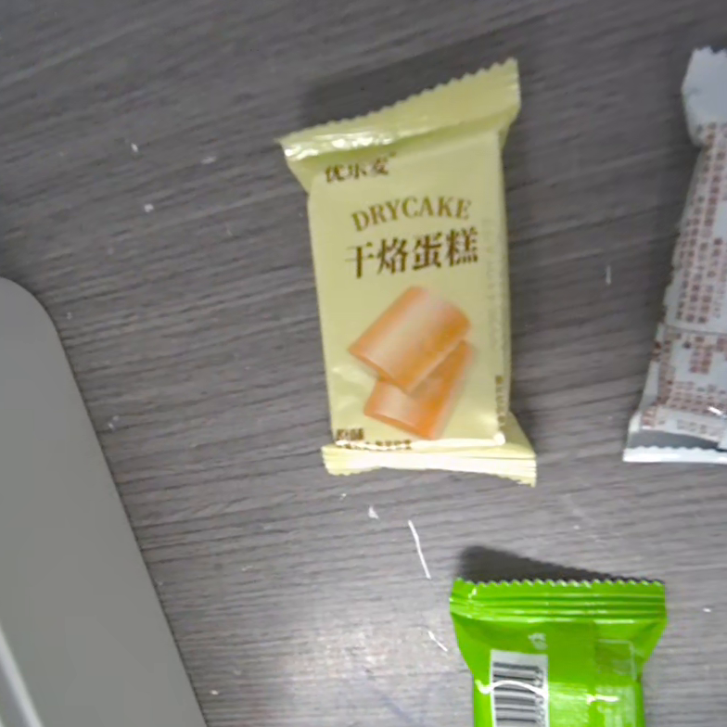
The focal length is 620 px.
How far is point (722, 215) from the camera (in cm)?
12.8
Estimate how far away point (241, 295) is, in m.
0.170
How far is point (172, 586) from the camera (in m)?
0.198
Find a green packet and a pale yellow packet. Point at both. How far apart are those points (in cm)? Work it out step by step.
Green packet: pixel (557, 642), depth ≈ 16.2 cm
Pale yellow packet: pixel (403, 178), depth ≈ 14.0 cm
Difference in the image plane ≈ 11.1 cm
Depth difference = 16.2 − 14.0 = 2.2 cm
Distance = √(difference in the image plane² + depth difference²) = √(11.1² + 2.2²) = 11.3 cm
